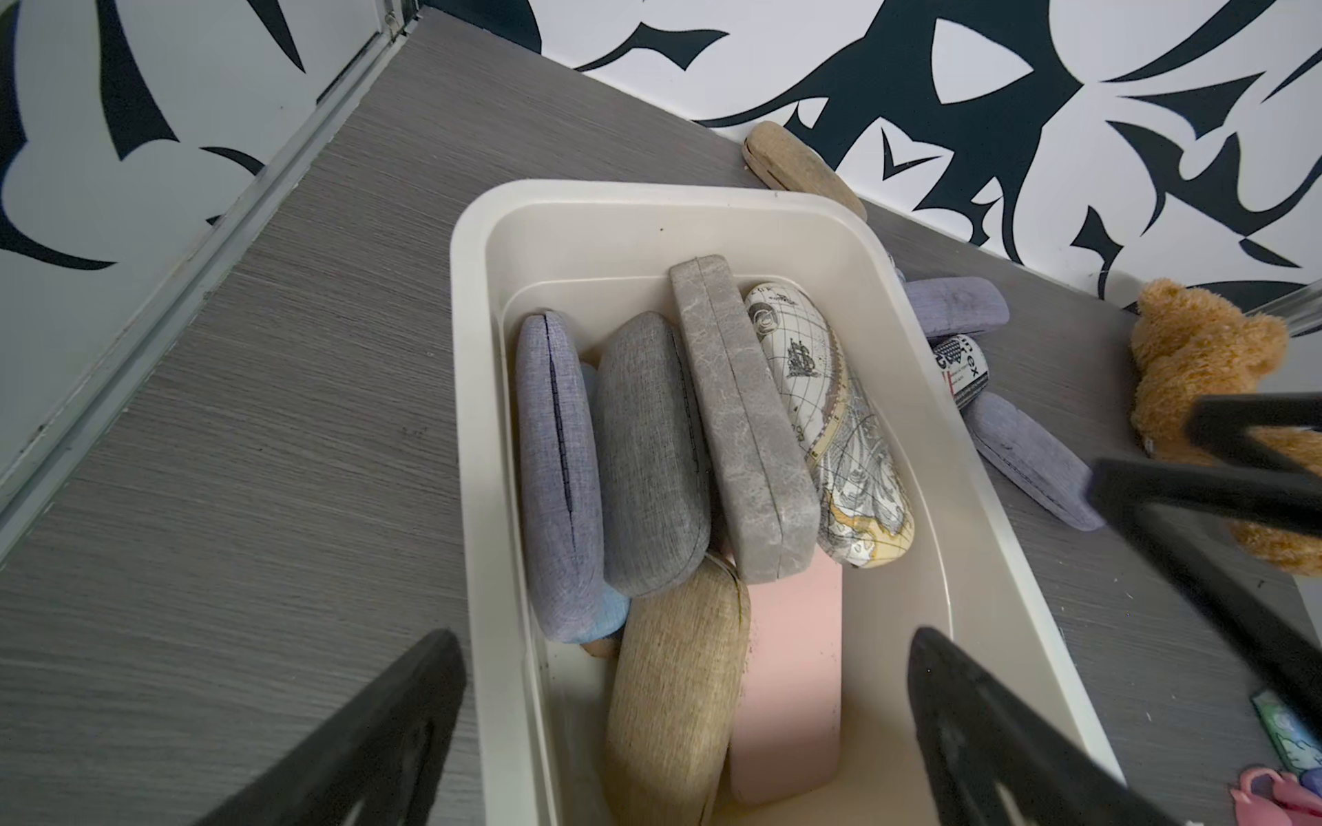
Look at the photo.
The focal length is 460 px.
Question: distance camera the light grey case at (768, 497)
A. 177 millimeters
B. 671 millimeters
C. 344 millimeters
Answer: A. 177 millimeters

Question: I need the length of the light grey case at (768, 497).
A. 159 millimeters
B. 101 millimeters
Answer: A. 159 millimeters

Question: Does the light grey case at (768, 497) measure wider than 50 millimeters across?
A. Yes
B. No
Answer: B. No

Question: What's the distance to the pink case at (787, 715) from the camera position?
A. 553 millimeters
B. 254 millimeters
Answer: B. 254 millimeters

